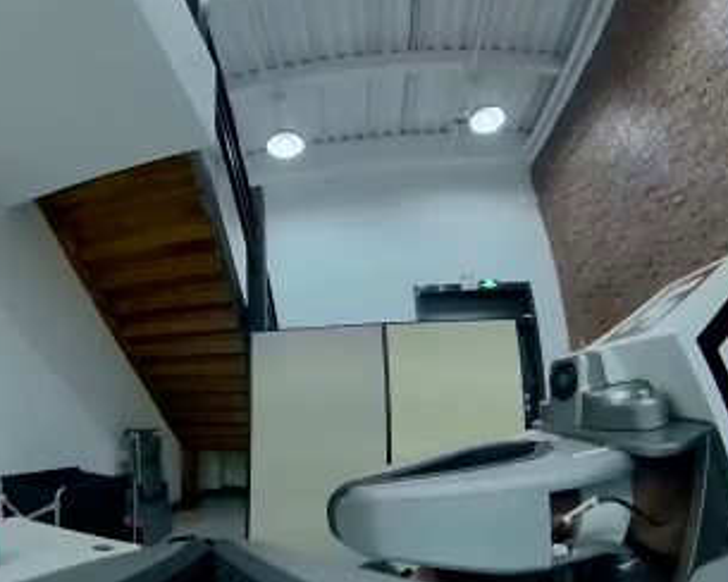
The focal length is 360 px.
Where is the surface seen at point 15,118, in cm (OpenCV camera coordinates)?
(-141.5, -89.7, 107.1)

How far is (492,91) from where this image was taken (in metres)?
5.812

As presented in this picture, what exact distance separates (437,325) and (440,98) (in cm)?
478.4

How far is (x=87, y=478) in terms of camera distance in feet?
5.697

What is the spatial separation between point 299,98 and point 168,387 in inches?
183.75

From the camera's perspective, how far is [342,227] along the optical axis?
6051mm

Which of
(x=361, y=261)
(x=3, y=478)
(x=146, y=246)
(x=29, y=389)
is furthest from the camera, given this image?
(x=361, y=261)

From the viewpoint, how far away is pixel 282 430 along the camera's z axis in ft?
7.080

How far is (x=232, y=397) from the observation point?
3.256m

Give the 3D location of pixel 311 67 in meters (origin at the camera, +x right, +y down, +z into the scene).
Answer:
(-0.509, -3.111, 4.869)

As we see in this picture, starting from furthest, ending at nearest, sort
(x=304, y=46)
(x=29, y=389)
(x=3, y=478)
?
(x=304, y=46)
(x=29, y=389)
(x=3, y=478)

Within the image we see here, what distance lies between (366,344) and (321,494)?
99.2 centimetres

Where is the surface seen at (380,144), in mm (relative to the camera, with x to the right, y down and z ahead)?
(378, -2513, 6494)

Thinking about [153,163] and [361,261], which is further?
[361,261]

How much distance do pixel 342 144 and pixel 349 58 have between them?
68.05 inches

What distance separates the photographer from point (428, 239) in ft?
19.990

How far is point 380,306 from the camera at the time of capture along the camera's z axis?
5.657 metres

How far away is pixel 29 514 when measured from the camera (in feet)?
3.362

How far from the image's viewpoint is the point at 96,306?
91.94 inches

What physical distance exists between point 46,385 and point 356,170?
5744 mm

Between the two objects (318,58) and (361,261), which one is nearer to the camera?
(318,58)

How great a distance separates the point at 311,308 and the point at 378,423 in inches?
137.10

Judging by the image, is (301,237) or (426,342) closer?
(426,342)
